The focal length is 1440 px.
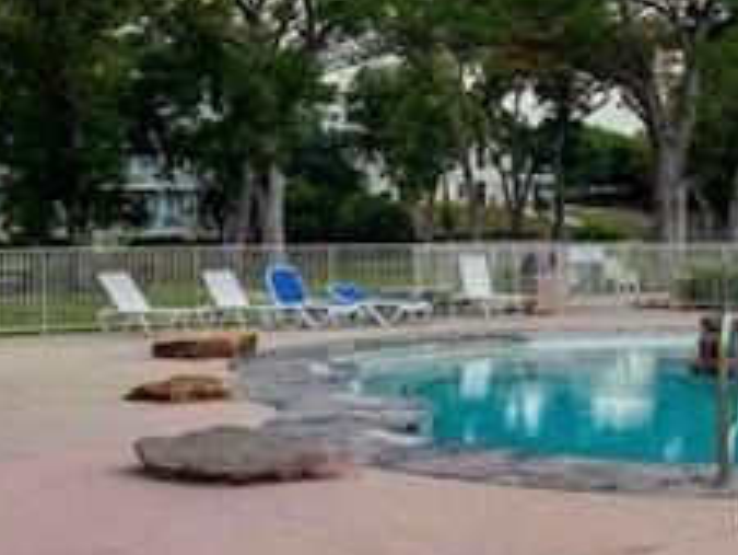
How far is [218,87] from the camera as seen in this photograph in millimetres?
28101

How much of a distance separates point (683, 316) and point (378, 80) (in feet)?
55.9

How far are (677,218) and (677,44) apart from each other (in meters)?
3.58

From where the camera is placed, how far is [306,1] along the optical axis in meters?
28.2

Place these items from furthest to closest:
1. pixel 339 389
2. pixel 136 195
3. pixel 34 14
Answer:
pixel 136 195
pixel 34 14
pixel 339 389

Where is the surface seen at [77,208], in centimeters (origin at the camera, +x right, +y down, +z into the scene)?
(-585, -142, 3010)

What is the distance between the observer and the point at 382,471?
6.90 meters

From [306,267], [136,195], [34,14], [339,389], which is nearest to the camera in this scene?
[339,389]

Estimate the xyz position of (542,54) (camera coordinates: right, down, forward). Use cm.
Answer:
(368, -472, 3012)

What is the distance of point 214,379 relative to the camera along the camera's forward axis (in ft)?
34.1

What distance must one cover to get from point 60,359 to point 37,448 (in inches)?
223

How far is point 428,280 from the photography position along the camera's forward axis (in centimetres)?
1979

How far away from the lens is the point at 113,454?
7.48 meters

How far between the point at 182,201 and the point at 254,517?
124ft

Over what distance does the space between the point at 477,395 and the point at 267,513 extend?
260 inches

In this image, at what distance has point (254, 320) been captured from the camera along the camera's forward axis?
1746 centimetres

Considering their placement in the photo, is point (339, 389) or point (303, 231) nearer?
point (339, 389)

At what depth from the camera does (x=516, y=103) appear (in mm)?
36959

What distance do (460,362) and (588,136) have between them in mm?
28910

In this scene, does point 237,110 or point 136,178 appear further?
point 136,178

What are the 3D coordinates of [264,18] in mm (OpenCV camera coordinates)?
(-2023, -5087, 28476)

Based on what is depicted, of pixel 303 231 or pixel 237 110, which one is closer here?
pixel 237 110

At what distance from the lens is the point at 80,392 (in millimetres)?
10566
